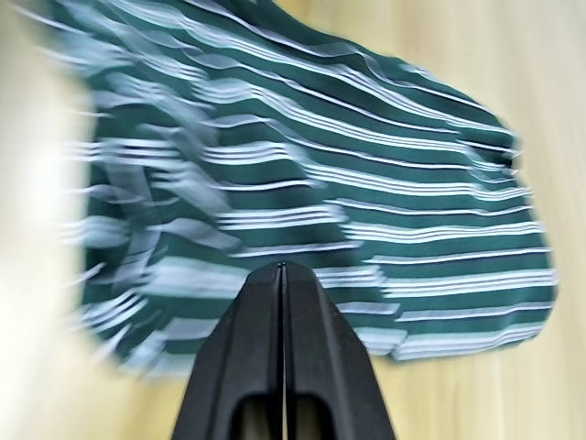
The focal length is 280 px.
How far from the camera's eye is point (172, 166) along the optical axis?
0.457 ft

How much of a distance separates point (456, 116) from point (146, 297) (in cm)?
27.9

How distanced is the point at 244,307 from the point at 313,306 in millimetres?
17

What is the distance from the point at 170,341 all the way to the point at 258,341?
0.253ft

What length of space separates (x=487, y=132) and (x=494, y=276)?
0.449 feet

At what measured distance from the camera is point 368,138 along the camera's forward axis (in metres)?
0.209

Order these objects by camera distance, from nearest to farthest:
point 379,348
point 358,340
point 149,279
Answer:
point 358,340 → point 149,279 → point 379,348

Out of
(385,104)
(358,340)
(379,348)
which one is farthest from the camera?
(385,104)

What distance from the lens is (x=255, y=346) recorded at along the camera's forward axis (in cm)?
6.1

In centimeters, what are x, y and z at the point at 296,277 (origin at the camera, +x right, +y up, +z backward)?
(0.1, -1.2, -7.9)

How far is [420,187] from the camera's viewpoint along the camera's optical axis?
214 millimetres

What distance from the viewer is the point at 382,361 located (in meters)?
0.161

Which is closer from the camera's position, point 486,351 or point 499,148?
point 486,351

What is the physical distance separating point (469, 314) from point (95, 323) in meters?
0.221

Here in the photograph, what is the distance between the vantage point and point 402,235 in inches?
7.60

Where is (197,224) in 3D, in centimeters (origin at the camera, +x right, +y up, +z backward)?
(-4.7, 0.6, -13.8)

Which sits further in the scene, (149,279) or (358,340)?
(149,279)

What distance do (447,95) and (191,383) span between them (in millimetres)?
299

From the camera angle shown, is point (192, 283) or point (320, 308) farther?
point (192, 283)

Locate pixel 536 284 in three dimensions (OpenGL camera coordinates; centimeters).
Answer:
(19.1, -3.8, -21.8)

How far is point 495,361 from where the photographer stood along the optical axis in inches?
7.49

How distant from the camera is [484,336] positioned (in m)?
0.193

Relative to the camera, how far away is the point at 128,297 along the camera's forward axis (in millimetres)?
119
